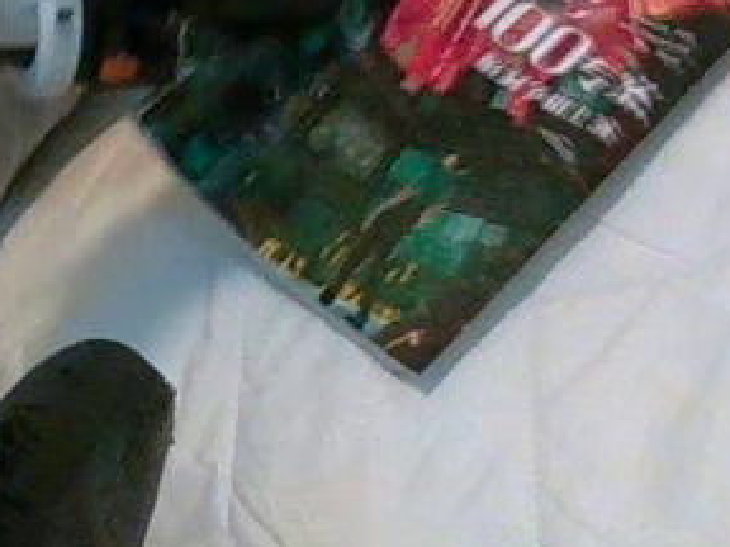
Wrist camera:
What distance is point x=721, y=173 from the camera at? 336 millimetres
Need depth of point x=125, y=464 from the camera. 89 millimetres
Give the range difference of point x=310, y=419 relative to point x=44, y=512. 274 millimetres
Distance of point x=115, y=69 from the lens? 334 millimetres
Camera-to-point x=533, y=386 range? 315 millimetres
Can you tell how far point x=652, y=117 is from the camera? 355 millimetres
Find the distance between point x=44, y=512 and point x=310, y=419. 276 millimetres
